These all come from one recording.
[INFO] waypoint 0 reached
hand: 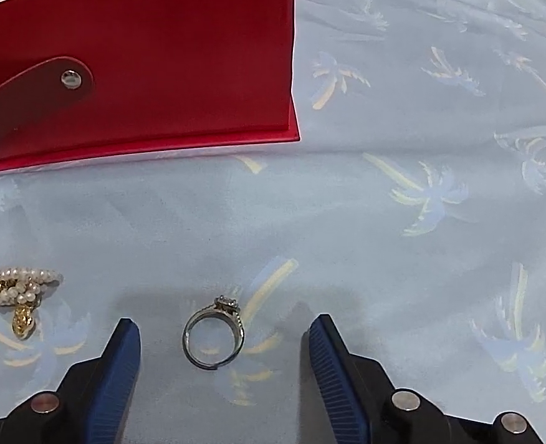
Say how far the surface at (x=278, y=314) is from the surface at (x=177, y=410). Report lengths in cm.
4.7 centimeters.
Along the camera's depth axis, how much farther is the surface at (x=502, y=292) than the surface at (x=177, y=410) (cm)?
2.5 centimeters.
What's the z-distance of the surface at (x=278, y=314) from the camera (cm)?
13.0 centimeters.
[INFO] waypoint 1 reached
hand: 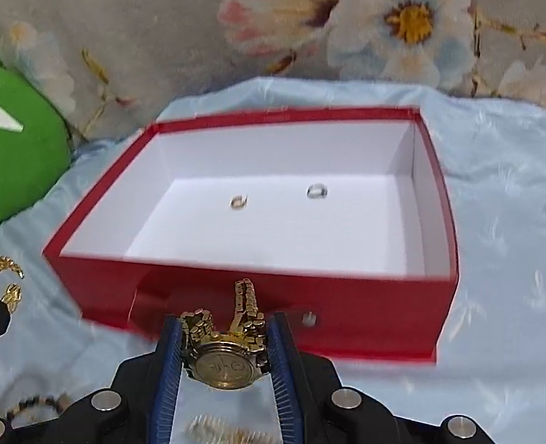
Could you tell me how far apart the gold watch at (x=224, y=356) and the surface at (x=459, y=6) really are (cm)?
51.5 centimeters.
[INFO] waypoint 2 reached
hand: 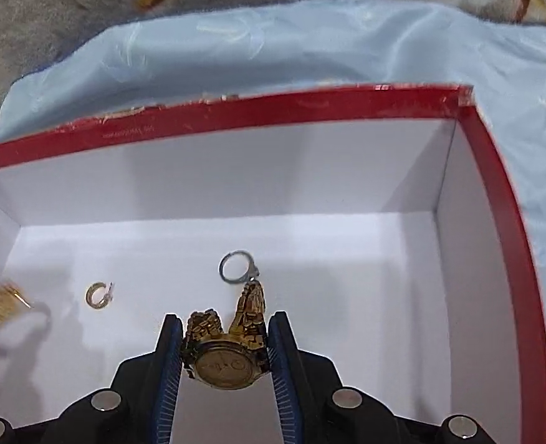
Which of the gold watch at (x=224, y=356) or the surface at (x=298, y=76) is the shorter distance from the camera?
The gold watch at (x=224, y=356).
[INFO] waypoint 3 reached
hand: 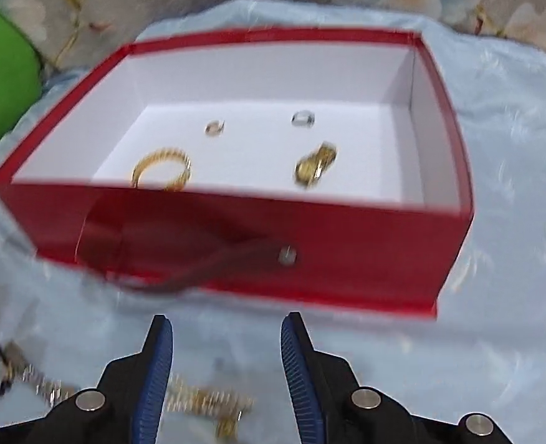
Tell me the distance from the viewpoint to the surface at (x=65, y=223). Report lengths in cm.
24.7 centimeters.
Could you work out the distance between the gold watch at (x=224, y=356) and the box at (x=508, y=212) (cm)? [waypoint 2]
10.4 centimeters.
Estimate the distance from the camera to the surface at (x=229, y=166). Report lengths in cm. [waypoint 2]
19.7 centimeters.
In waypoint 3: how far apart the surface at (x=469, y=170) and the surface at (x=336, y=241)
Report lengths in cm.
8.2 centimeters.
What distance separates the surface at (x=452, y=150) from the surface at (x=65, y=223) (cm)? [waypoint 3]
26.4 centimeters.
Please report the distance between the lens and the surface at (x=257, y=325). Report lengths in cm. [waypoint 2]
12.1 centimeters.
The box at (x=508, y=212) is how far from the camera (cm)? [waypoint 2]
11.4 centimeters.
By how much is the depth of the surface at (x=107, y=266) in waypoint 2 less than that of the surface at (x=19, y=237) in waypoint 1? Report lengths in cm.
24.0 centimeters.
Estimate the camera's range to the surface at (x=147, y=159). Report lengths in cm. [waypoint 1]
45.6 centimeters.
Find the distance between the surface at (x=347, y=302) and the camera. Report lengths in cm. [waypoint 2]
19.6 centimeters.
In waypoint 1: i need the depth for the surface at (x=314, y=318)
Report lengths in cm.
25.7 centimeters.
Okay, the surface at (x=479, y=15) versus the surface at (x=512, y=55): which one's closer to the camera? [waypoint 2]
The surface at (x=512, y=55).
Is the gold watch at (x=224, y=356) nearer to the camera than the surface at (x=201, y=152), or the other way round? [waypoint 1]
The gold watch at (x=224, y=356).
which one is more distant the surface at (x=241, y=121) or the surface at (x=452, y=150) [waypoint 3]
The surface at (x=241, y=121).
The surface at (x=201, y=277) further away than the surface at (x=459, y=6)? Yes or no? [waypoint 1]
No.
